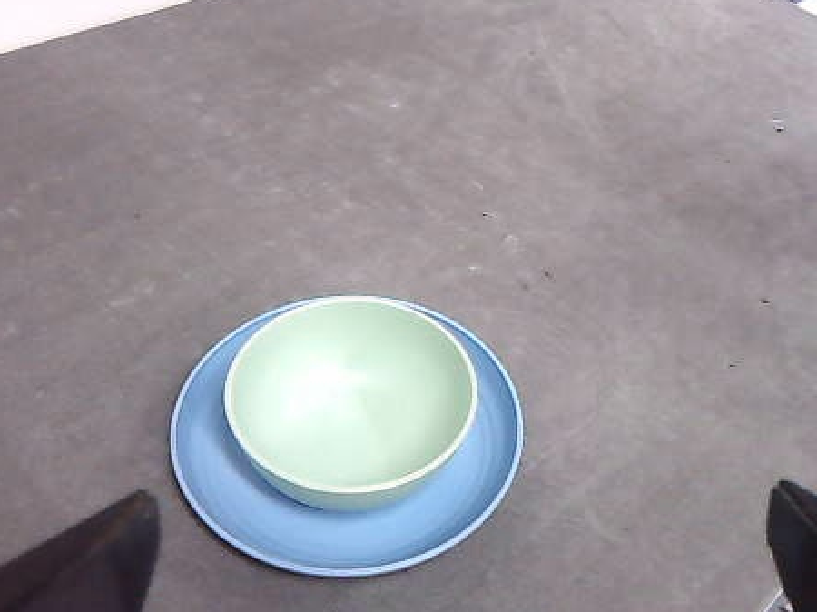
Lateral offset, tool tip to the bowl at [347, 398]?

left 7.6 cm

my fingertips and the plate at [483, 467]: how far apart?

36.5 cm

Estimate how much forward motion is left before the fingertips draw even with the bowl at [347, 398].

35.9 cm

